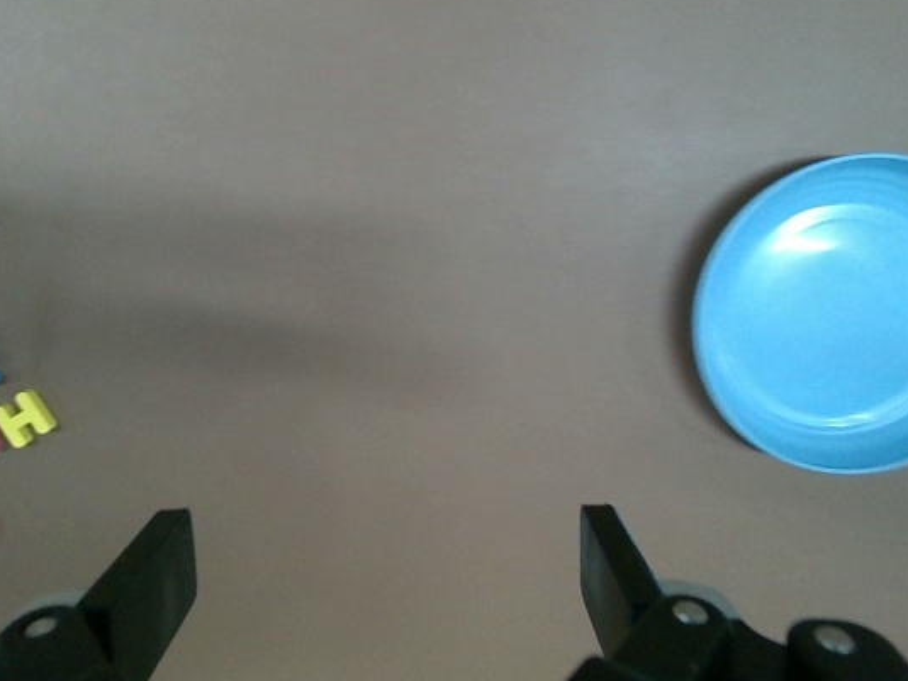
Along the tool axis, the blue plate at (832,315) sits beyond the tool tip by 246 mm.
To center on the blue plate at (832,315), the arm must translate right.
